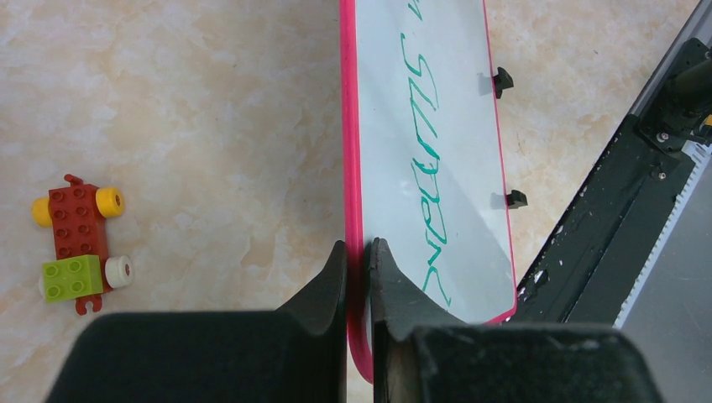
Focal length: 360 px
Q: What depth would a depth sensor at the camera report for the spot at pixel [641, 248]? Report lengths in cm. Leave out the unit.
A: 45.0
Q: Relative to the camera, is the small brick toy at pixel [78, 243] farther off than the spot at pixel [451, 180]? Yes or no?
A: Yes.
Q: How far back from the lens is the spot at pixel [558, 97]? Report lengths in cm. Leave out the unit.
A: 47.2
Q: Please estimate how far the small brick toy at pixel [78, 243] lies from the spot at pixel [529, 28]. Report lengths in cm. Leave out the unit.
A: 56.6
